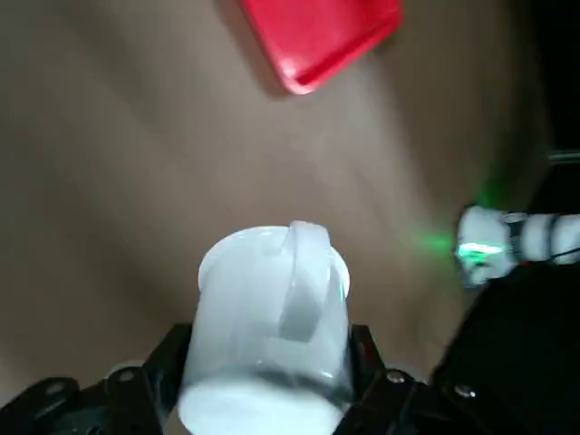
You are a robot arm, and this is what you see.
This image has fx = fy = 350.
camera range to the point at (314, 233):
12.9cm
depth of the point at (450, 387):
9.9cm
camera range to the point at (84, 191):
39.1cm
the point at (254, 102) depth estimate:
51.6cm
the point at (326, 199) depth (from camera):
61.8cm
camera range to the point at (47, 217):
37.2cm
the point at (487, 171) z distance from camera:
97.4cm
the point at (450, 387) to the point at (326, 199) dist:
52.6cm
